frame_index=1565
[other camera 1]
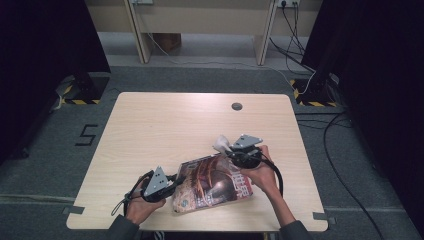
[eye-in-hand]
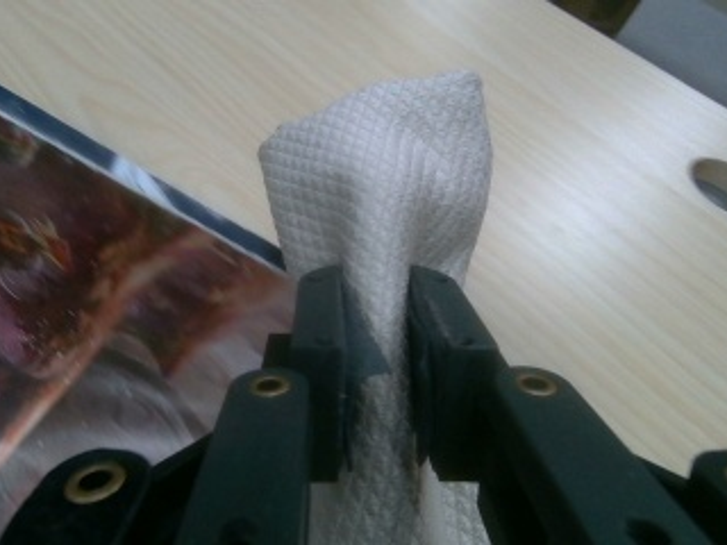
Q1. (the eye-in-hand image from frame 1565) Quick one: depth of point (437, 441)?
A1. 79 millimeters

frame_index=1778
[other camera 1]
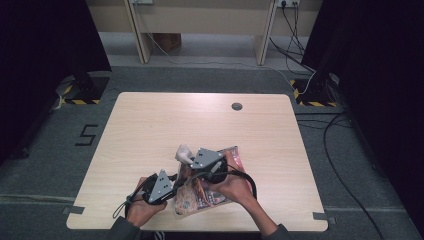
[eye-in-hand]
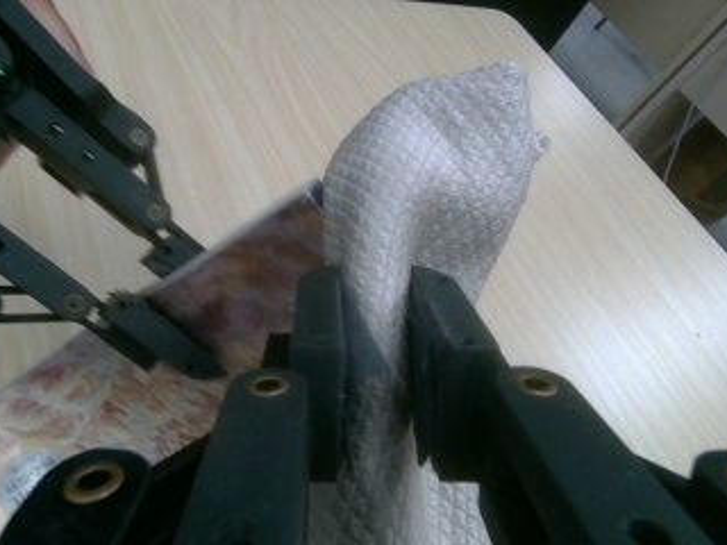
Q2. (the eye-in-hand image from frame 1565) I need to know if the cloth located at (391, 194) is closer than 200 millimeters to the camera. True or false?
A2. true

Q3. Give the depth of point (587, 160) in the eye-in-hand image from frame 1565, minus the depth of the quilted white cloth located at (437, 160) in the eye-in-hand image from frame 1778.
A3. 206 millimeters

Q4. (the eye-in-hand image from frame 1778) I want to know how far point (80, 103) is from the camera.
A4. 130 millimeters

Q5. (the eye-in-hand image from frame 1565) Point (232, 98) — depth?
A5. 270 millimeters

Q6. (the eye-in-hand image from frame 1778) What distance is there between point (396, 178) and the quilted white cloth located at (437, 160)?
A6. 11 millimeters

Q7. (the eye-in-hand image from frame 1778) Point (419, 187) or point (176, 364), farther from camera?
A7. point (176, 364)

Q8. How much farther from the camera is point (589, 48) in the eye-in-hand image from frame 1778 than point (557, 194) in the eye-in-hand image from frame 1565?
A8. 1941 millimeters

